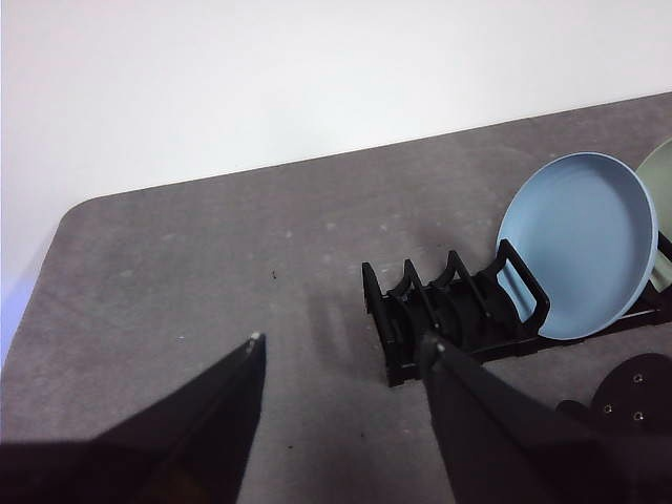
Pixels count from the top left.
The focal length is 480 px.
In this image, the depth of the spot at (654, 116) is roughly 0.872 m.
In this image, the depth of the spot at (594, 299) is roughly 0.490 m.
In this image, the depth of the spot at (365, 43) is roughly 0.771 m.
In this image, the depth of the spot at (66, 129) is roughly 0.761 m.
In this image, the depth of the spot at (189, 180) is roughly 0.865 m.
